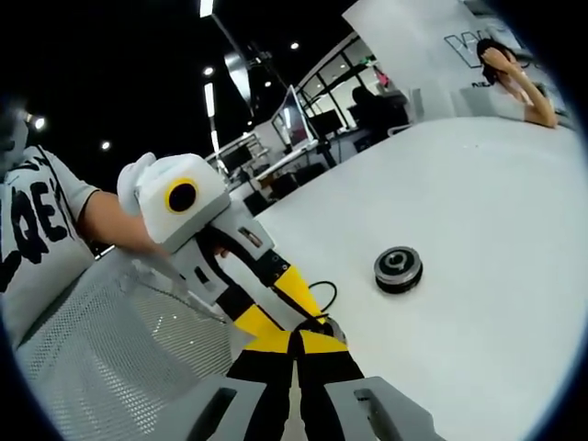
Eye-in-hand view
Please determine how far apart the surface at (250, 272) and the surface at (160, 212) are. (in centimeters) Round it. approximately 21 cm
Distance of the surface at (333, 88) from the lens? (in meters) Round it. approximately 2.94 m
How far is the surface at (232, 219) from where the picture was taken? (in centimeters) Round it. approximately 17 cm
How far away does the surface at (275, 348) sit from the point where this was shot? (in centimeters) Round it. approximately 8 cm
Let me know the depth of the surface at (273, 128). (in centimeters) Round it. approximately 443 cm
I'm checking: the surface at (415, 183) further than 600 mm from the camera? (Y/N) N
